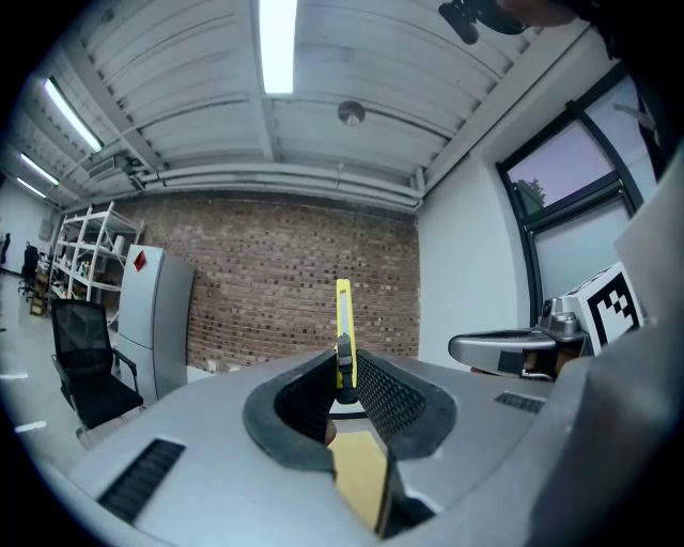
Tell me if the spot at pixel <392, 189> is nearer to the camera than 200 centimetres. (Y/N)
Y
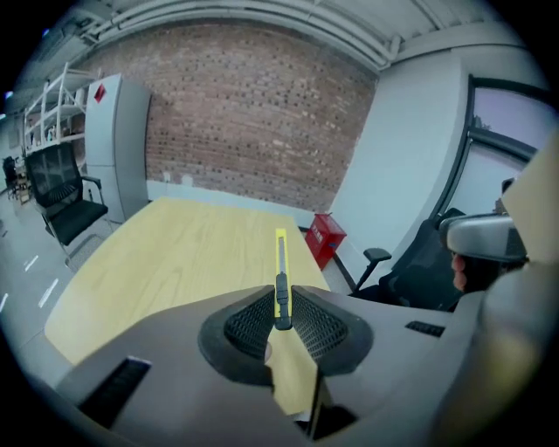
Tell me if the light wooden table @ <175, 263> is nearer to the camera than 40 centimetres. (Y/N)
Y
